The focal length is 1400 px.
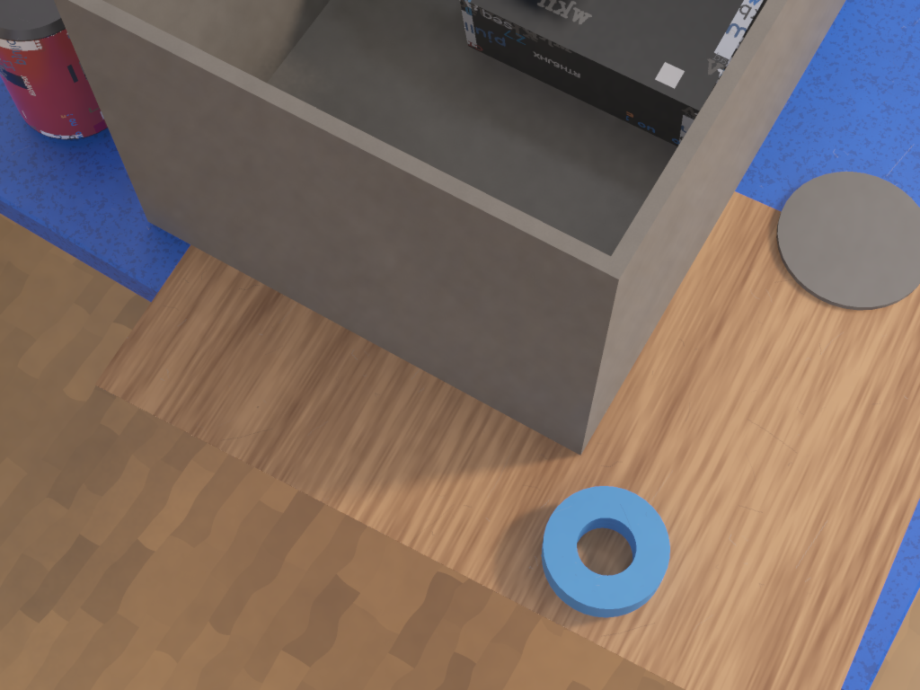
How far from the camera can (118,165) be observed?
34.31 inches

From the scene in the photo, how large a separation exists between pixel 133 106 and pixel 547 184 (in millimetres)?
265

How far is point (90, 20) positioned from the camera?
65.7 cm

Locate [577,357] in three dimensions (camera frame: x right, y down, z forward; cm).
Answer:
(5.7, 0.6, 68.0)

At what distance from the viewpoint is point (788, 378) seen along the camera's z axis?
2.657 feet

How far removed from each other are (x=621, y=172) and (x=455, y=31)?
148 mm

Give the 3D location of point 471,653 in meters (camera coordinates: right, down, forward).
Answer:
(0.013, 0.368, 1.667)

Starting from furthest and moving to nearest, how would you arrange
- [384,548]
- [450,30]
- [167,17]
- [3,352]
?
[3,352], [384,548], [450,30], [167,17]

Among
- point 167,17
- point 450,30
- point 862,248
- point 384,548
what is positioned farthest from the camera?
point 384,548

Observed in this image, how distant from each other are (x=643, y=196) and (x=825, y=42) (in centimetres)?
17.0

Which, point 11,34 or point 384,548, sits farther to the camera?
point 384,548

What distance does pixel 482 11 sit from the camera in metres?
0.843

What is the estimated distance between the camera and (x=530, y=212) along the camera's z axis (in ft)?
2.797

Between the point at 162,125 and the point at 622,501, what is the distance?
0.314m

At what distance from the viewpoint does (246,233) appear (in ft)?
2.562

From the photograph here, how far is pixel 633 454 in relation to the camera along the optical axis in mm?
791

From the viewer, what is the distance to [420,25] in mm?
910

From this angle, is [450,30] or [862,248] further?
[450,30]

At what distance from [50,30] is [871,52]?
1.670 feet

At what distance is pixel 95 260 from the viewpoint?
85.5 cm

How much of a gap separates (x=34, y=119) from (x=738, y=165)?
1.402 ft

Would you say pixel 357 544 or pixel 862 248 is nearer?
pixel 862 248

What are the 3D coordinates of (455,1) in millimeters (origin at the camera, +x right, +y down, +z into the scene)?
(-3, -225, 918)
